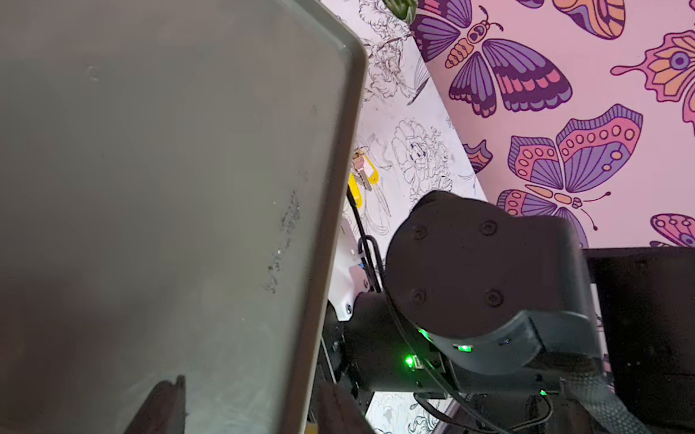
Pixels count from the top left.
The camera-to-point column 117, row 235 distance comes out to 4.5 inches.
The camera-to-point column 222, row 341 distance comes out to 5.3 inches.
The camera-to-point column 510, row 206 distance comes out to 31.0 inches.
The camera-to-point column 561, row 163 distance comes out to 28.4 inches.
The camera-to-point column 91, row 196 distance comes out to 4.4 inches.
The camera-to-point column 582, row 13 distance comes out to 24.9 inches.
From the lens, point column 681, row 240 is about 27.0 inches away.
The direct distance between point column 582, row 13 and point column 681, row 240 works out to 12.9 inches.
